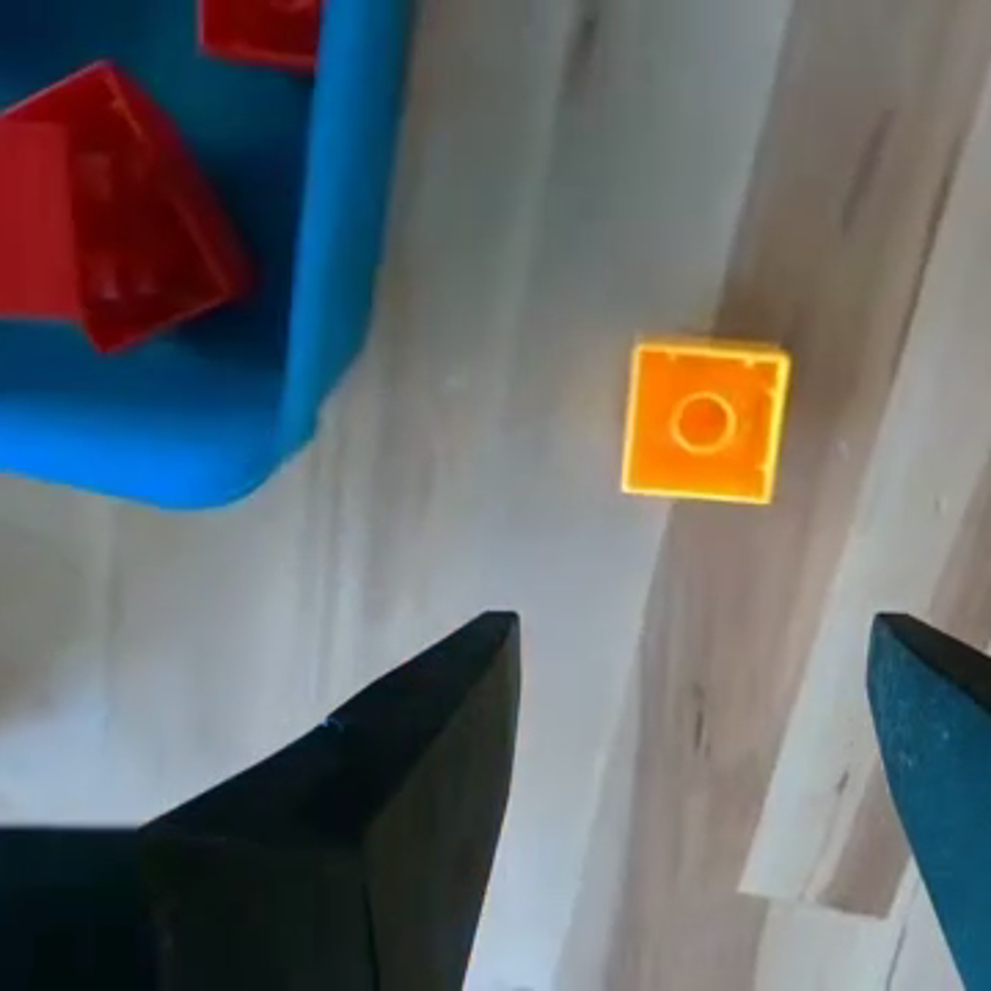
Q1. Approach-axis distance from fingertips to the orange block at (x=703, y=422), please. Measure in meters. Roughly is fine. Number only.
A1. 0.09

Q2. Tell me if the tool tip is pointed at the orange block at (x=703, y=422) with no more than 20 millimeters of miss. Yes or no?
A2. Yes

